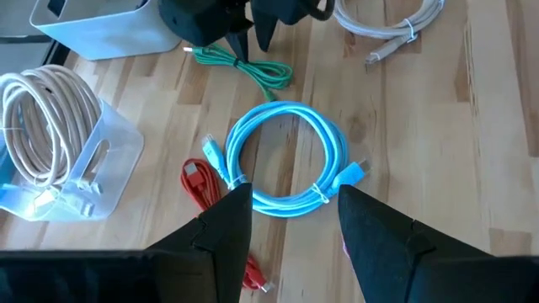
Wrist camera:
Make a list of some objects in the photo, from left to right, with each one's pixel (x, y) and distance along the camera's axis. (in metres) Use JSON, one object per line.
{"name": "white cable", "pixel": [50, 113], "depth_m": 0.278}
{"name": "clear plastic bin", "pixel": [79, 199], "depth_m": 0.289}
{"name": "white plastic bin", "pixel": [95, 29], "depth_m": 0.363}
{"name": "red usb cable", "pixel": [198, 178], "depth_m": 0.307}
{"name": "green cable", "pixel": [268, 75], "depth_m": 0.343}
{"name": "blue ethernet cable", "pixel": [336, 172], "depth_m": 0.272}
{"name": "white cable", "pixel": [405, 31], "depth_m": 0.308}

